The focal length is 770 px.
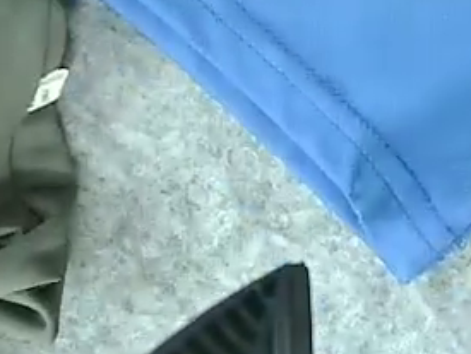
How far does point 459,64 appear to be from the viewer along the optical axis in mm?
191

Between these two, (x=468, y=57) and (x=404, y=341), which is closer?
(x=468, y=57)

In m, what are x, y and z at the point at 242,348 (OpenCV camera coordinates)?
(0.001, 0.024, 0.112)

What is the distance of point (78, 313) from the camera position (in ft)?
0.847

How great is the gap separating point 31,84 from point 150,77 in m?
0.032

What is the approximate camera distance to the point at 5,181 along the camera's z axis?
0.752ft

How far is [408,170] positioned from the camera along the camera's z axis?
20.1 cm

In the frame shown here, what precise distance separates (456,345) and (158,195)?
0.331 feet

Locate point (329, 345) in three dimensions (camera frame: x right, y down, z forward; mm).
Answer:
(29, 53, 240)

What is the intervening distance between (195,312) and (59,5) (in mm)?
101

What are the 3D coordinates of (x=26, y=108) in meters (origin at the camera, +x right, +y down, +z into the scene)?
(-0.055, -0.019, 0.219)

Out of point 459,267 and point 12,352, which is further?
point 12,352

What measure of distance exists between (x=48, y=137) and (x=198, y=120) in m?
0.042

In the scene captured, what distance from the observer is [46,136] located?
0.232 metres

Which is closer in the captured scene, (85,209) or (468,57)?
(468,57)

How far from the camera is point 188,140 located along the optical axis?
0.754 feet

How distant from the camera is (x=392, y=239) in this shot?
0.675ft

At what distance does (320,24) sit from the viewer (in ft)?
0.650

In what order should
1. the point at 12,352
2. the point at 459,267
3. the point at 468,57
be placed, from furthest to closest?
the point at 12,352 > the point at 459,267 > the point at 468,57

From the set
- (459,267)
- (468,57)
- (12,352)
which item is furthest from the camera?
(12,352)

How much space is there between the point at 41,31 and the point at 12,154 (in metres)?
0.041

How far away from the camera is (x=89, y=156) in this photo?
239mm

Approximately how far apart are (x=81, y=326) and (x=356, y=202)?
4.14 inches
